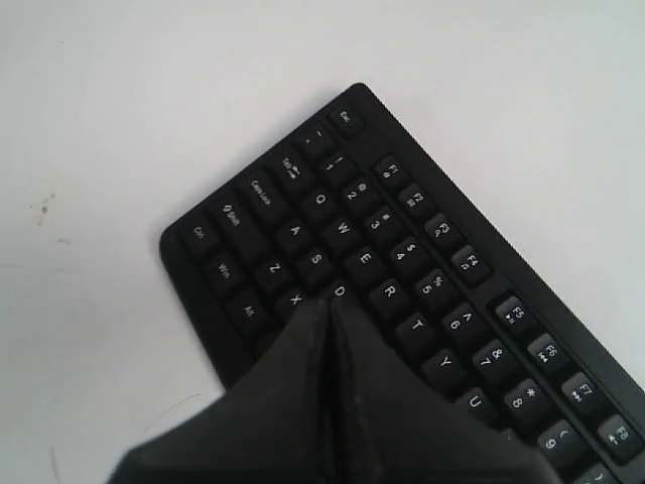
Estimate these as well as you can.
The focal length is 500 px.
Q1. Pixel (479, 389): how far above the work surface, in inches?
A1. It's 1.1 inches up.

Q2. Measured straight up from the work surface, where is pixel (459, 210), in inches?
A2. Its height is 1.0 inches.

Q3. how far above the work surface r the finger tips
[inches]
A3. The drop is 5.2 inches.

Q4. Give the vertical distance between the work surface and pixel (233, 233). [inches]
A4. Its height is 0.8 inches.

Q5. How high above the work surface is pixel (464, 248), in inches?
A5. Its height is 1.1 inches.

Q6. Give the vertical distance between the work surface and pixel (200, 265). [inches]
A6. Its height is 0.7 inches.

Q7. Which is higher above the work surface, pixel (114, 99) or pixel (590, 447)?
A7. Pixel (590, 447) is higher.

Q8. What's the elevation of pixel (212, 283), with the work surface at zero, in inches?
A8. It's 0.7 inches up.

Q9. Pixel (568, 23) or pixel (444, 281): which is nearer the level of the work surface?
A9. Pixel (568, 23) is lower.

